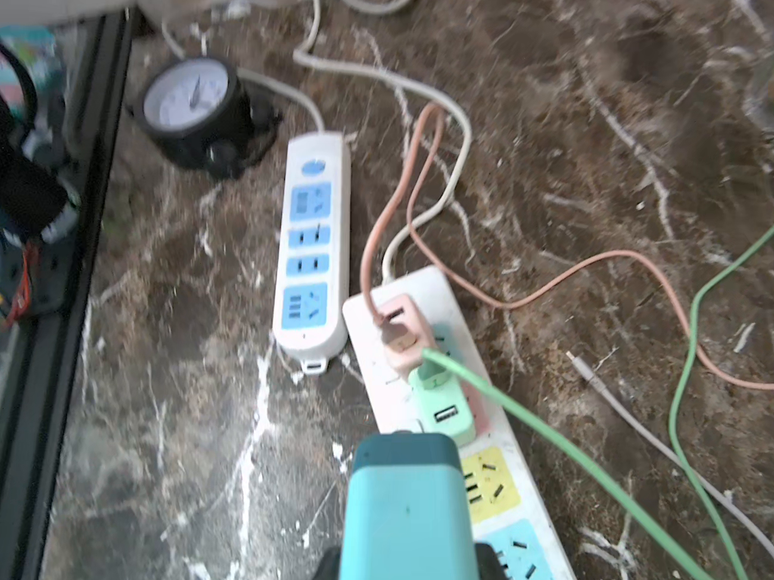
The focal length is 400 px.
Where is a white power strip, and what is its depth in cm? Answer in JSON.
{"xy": [309, 329], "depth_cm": 28.8}
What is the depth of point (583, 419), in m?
0.273
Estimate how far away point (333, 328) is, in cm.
28.6
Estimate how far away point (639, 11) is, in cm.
40.2
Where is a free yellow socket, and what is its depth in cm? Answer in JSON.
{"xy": [491, 492], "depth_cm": 23.6}
